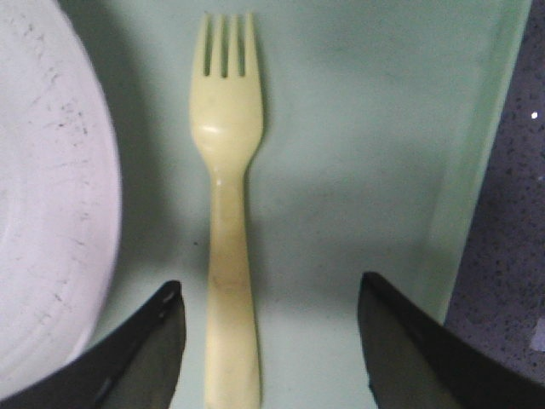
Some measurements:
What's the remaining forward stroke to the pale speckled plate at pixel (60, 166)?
Approx. 4.4 cm.
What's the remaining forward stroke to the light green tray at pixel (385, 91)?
Approx. 6.6 cm.
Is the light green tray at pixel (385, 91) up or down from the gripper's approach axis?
For pointing at the light green tray at pixel (385, 91), the required vertical shift in the gripper's frame is up.
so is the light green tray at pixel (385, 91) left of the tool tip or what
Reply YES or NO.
NO.
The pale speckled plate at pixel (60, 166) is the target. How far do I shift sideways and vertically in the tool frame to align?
Move 7.7 cm to the left and 2.8 cm up.
